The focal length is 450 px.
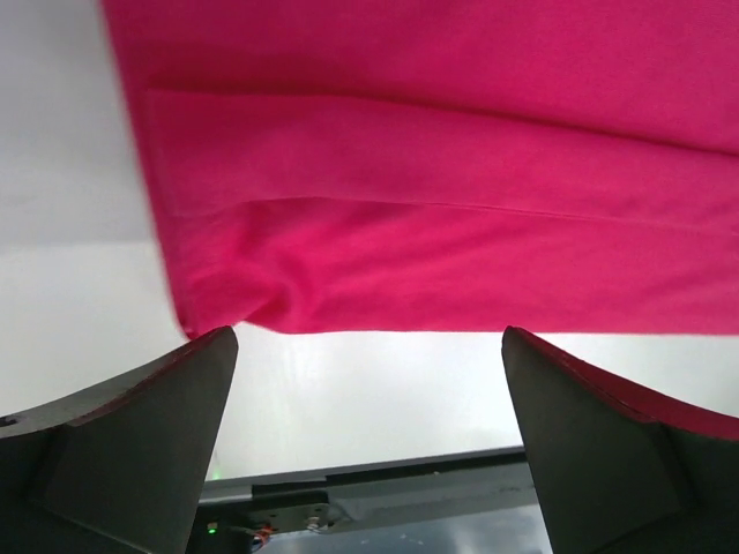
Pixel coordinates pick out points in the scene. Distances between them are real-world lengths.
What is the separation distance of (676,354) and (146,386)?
347 millimetres

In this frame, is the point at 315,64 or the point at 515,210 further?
the point at 515,210

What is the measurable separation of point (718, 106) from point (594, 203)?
0.05 m

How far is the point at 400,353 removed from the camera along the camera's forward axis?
0.855 feet

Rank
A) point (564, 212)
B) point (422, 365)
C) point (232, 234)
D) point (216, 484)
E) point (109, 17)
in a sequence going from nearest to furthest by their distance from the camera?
point (109, 17) → point (232, 234) → point (564, 212) → point (422, 365) → point (216, 484)

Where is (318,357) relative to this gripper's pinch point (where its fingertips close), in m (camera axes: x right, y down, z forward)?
(-0.028, 0.023, 0.101)

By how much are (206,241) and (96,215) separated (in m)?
0.04

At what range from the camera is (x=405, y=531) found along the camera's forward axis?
520mm

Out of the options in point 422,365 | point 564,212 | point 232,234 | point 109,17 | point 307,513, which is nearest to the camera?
point 109,17

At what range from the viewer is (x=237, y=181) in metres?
0.15

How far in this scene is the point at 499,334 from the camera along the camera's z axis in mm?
263

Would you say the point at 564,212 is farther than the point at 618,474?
Yes

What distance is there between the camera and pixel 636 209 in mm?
195

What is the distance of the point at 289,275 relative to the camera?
0.19m

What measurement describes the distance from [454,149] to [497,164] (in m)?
0.02

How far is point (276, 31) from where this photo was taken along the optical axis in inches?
4.96

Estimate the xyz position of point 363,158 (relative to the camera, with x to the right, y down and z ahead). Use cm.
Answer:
(-0.3, -4.4, 15.7)

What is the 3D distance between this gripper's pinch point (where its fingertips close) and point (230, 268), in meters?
0.07

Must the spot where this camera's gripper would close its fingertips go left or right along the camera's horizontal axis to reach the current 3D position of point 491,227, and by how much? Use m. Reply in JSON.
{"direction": "right", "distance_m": 0.052}

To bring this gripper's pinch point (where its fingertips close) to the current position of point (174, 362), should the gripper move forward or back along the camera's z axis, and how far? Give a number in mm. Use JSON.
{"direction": "back", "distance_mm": 41}

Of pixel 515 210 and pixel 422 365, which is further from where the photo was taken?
pixel 422 365

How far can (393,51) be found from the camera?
0.13 metres

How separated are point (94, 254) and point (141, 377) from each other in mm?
103

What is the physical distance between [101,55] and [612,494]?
6.49 inches

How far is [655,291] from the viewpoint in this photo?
9.59 inches

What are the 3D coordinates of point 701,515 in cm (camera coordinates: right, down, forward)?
(4.5, 3.2, 6.1)

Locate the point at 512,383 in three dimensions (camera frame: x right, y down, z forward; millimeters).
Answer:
(44, 31, 141)
